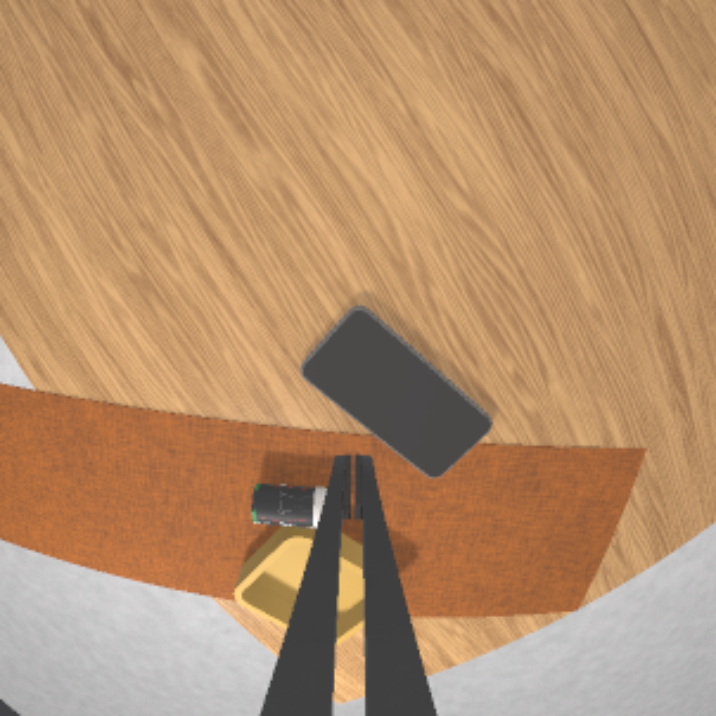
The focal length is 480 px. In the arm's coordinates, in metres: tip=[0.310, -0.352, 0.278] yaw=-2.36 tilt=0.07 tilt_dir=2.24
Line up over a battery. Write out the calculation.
Battery: at (288, 506)
Going straight down, the gripper lands at: (358, 321)
Gap right in the picture ≈ -0.051 m
Gap up in the picture ≈ -0.139 m
Picture right, in the arm's axes = (cos(yaw), sin(yaw)) = (cos(-2.36), sin(-2.36)) = (-0.710, -0.704)
Picture up, in the arm's axes = (-sin(yaw), cos(yaw)) = (0.704, -0.710)
Move = gap right × picture right + gap up × picture up = -0.051 × (-0.710, -0.704) + (-0.139) × (0.704, -0.710) = (-0.062, 0.135) m
Target = tip + move = (0.310, -0.352) + (-0.062, 0.135) = (0.248, -0.217) m
Length of the move = √((-0.062)² + 0.135²) = 0.149 m
Lined up to begin with (within 0.02 m)? 0.149 ≥ 0.02, so no
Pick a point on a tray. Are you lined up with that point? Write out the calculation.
Tray: at (288, 574)
Going straight down, the gripper lands at: (358, 321)
Gap right in the picture ≈ -0.060 m
Gap up in the picture ≈ -0.241 m
Picture right, in the arm's axes = (cos(yaw), sin(yaw)) = (cos(-2.36), sin(-2.36)) = (-0.710, -0.704)
Picture up, in the arm's axes = (-sin(yaw), cos(yaw)) = (0.704, -0.710)
Move = gap right × picture right + gap up × picture up = -0.060 × (-0.710, -0.704) + (-0.241) × (0.704, -0.710) = (-0.127, 0.213) m
Target = tip + move = (0.310, -0.352) + (-0.127, 0.213) = (0.183, -0.139) m
Length of the move = √((-0.127)² + 0.213²) = 0.248 m
Lined up (within 0.02 m)? 0.248 ≥ 0.02, so no
